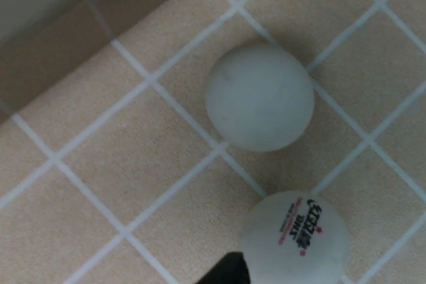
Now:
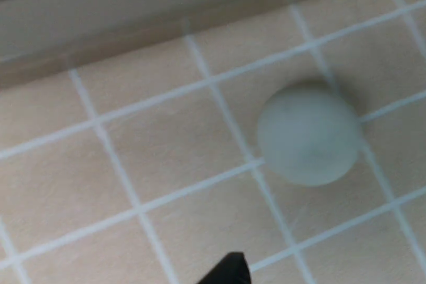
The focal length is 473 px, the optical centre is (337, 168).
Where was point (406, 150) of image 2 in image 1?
[363, 83]
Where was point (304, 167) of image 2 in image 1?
[266, 134]
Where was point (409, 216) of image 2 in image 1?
[387, 145]
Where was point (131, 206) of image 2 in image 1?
[116, 231]
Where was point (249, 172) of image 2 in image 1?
[219, 157]
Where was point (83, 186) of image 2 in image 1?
[63, 228]
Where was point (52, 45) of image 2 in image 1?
out of view
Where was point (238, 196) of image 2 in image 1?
[215, 184]
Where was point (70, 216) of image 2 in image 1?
[62, 260]
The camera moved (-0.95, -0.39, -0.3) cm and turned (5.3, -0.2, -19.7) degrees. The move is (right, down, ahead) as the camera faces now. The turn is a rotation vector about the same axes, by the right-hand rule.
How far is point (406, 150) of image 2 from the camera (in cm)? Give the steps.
Match in image 1: (363, 83)
Lens distortion: small
With the camera's turn undone = (363, 83) rotated by (-5.3, 0.2, 19.7) degrees = (384, 140)
Parallax in x = 384 - 406 = -22 px
Pixels from centre = 384 - 337 = 47 px
Depth = (focal length × move right - pixels from centre × move ahead) / parallax = (473 × (-0.95) - 47 × (-0.3)) / (-22) = (-449.35 - (-14.1)) / (-22) = -435.25 / (-22) = 19.8 cm
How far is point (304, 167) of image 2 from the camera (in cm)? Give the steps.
Match in image 1: (266, 134)
Lens distortion: small
With the camera's turn undone = (266, 134) rotated by (-5.3, 0.2, 19.7) degrees = (276, 155)
Parallax in x = 276 - 304 = -28 px
Pixels from centre = 276 - 337 = -61 px
Depth = (focal length × move right - pixels from centre × move ahead) / parallax = (473 × (-0.95) - (-61) × (-0.3)) / (-28) = (-449.35 - 18.3) / (-28) = -467.65 / (-28) = 16.7 cm
